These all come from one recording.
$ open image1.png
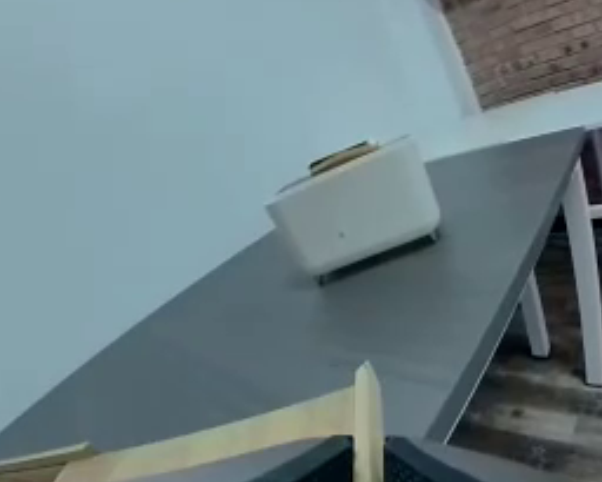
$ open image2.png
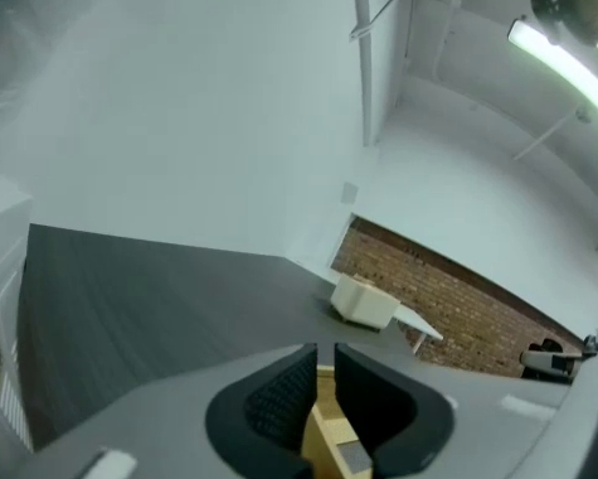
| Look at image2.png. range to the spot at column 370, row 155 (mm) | 1872 |
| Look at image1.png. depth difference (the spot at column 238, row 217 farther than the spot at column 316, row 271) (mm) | 529 |
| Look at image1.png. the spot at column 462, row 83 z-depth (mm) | 1512 |
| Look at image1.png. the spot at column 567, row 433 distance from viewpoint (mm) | 681 |
